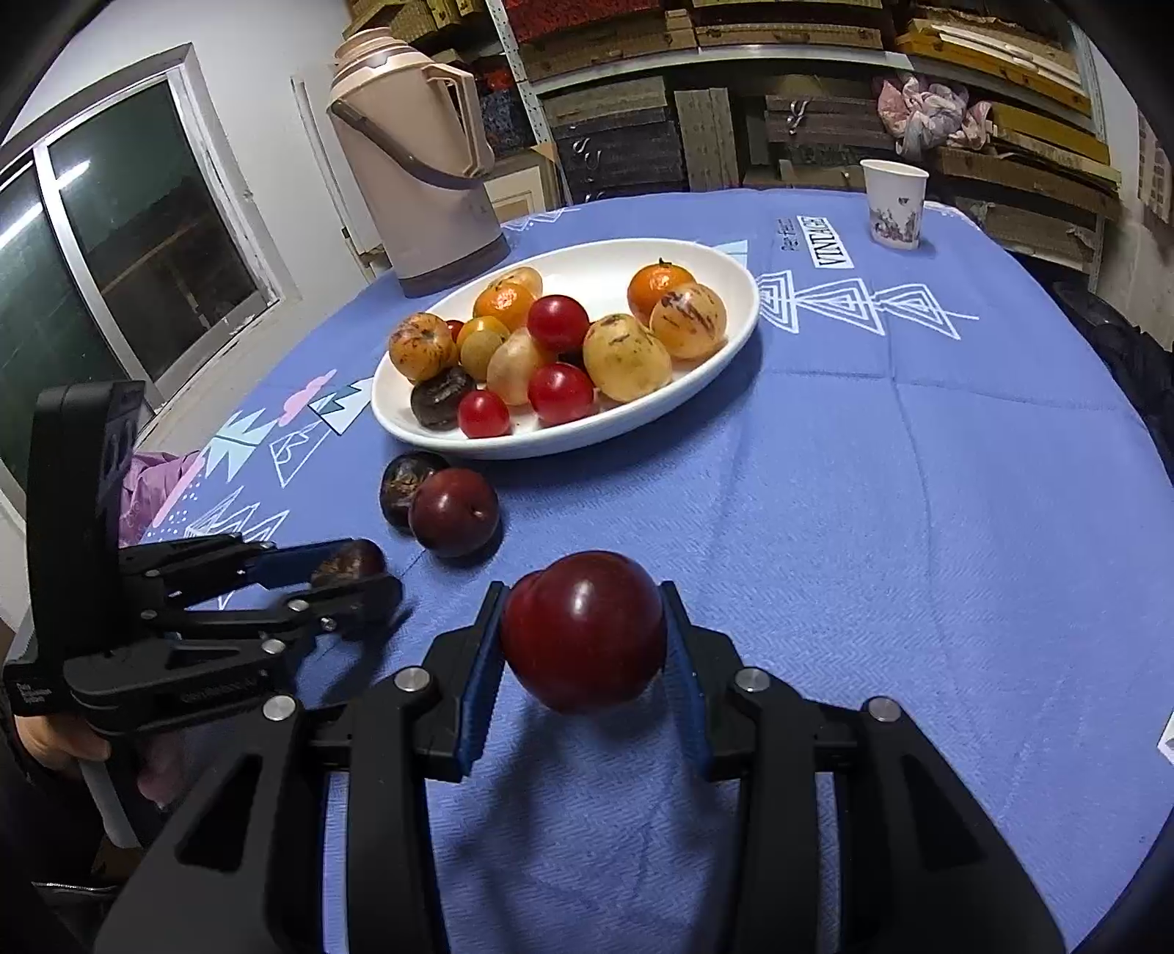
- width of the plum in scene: 0.040m
